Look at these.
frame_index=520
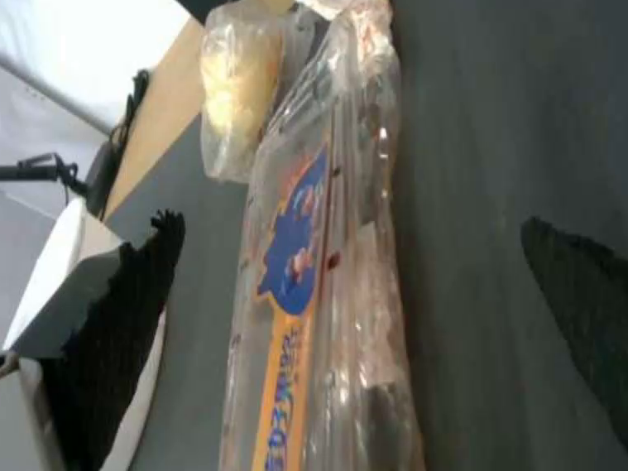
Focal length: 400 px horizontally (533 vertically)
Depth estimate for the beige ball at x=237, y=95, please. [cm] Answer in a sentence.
Measured from the camera, the beige ball at x=237, y=95 is 31 cm away.
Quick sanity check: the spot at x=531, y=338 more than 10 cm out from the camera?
Yep
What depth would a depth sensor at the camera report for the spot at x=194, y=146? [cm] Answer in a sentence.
Looking through the camera, the spot at x=194, y=146 is about 46 cm away.
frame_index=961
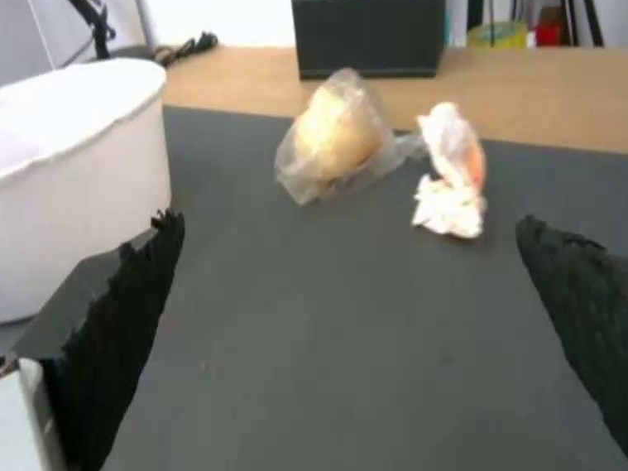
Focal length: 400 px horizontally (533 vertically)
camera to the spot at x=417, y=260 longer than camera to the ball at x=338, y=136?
Nope
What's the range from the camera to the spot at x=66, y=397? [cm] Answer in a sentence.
The estimated depth of the spot at x=66, y=397 from the camera is 7 cm.
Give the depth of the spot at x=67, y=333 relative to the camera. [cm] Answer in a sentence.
Measured from the camera, the spot at x=67, y=333 is 8 cm away.
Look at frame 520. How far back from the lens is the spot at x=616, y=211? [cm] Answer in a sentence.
The spot at x=616, y=211 lies at roughly 14 cm from the camera.
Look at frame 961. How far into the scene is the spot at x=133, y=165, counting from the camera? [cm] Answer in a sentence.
Relative to the camera, the spot at x=133, y=165 sits at a depth of 31 cm.
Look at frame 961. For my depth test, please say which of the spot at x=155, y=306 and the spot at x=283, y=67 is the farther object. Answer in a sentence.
Given the spot at x=155, y=306 and the spot at x=283, y=67, the farther one from the lens is the spot at x=283, y=67.
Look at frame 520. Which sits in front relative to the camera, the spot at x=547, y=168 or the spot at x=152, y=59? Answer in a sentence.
Between the spot at x=152, y=59 and the spot at x=547, y=168, the nearer to the camera turns out to be the spot at x=547, y=168.
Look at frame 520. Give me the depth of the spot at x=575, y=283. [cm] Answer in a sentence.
The range from the camera to the spot at x=575, y=283 is 10 cm.
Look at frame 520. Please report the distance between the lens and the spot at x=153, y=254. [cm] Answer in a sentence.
The spot at x=153, y=254 sits 10 cm from the camera.
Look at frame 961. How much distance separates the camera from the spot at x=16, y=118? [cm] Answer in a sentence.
The estimated depth of the spot at x=16, y=118 from the camera is 39 cm.
